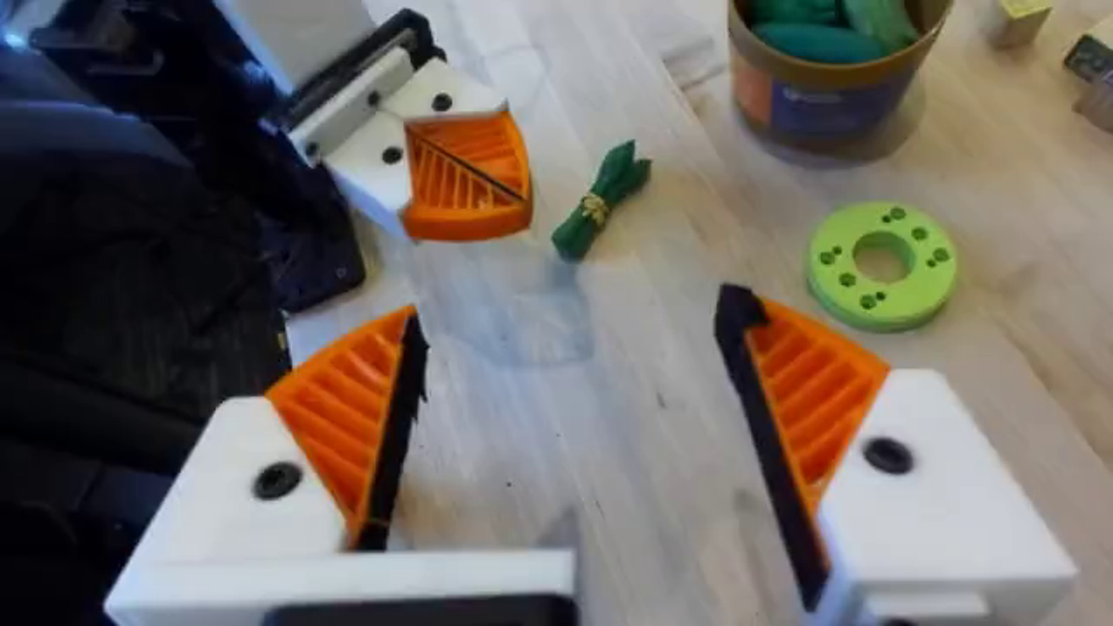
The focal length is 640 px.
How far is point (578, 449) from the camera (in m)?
0.418
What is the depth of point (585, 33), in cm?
60.4
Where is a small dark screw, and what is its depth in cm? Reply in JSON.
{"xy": [442, 101], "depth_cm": 33.0}
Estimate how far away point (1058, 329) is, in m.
0.404
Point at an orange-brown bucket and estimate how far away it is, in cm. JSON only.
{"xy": [806, 101], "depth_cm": 41.9}
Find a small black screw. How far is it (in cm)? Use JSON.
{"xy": [887, 452], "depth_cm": 12.2}
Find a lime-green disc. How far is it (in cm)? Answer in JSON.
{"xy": [879, 306], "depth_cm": 41.0}
